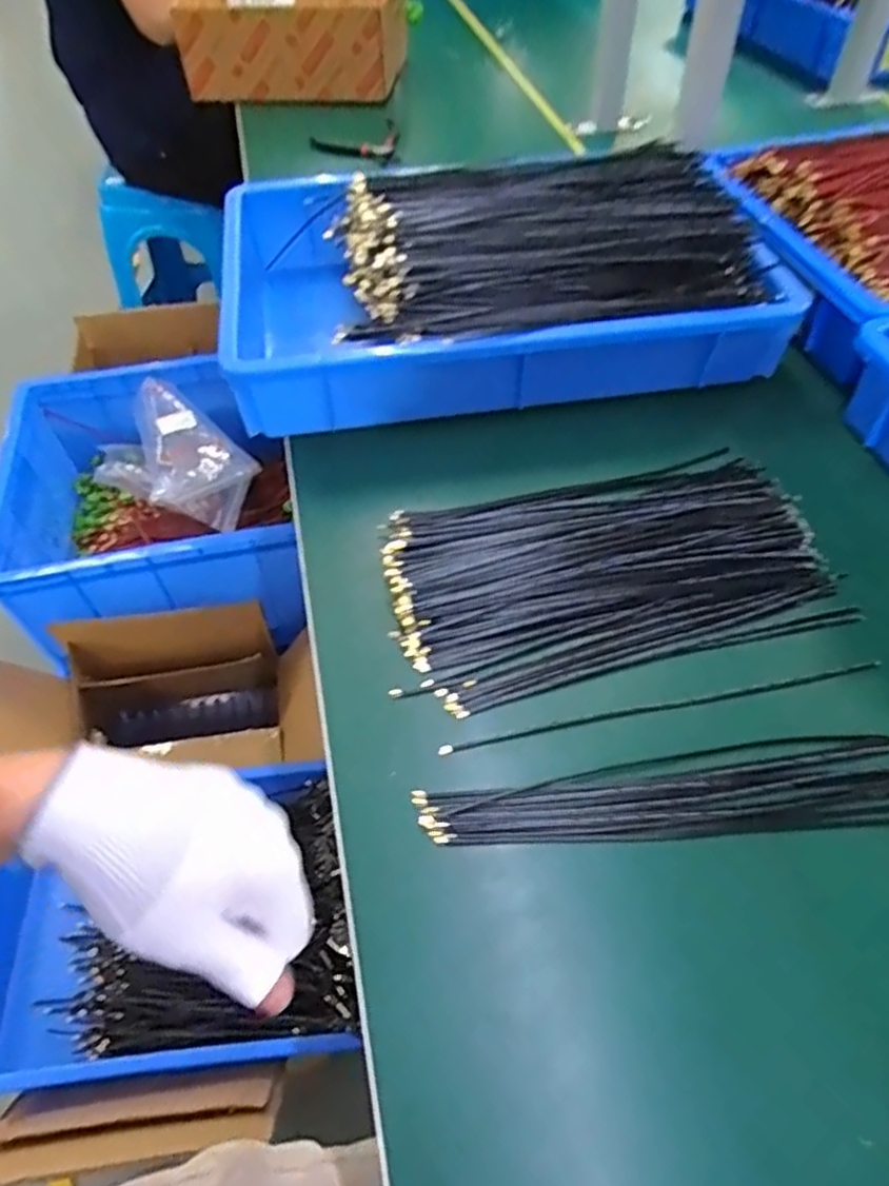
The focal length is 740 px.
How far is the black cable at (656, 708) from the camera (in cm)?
43.2
